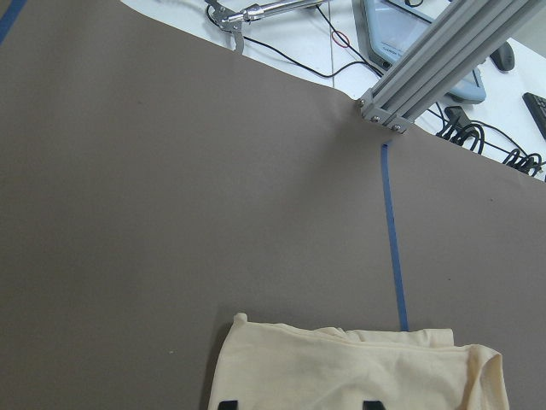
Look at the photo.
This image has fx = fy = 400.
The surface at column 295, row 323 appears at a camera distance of 13 inches.
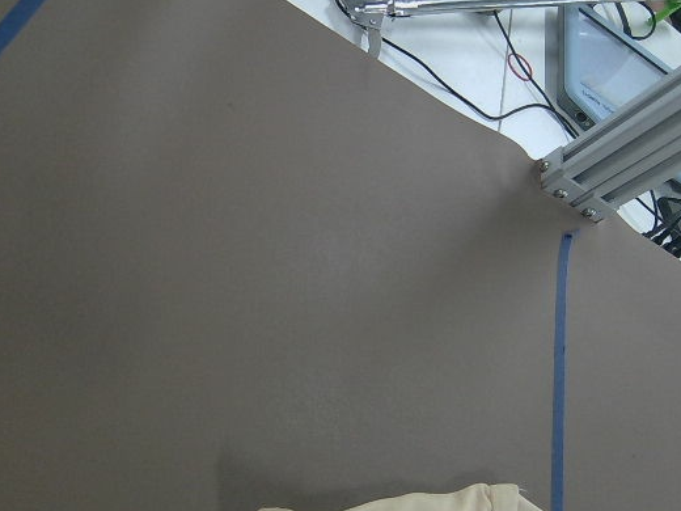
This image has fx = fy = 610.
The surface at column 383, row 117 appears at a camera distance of 18 inches.
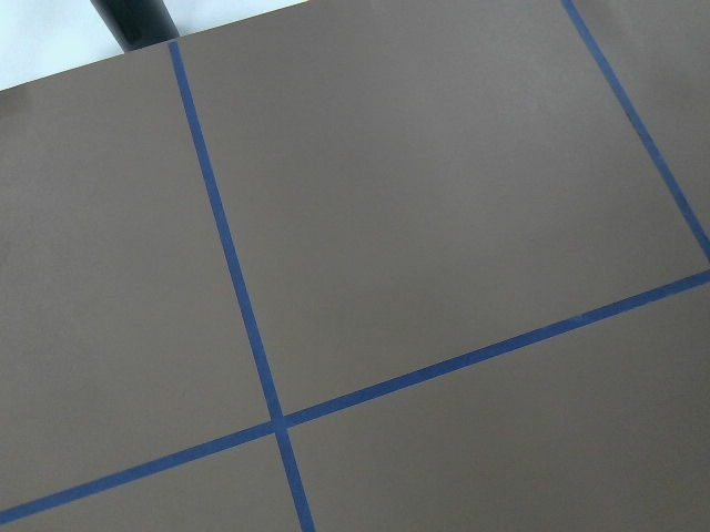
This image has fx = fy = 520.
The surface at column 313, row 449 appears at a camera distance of 16 inches.
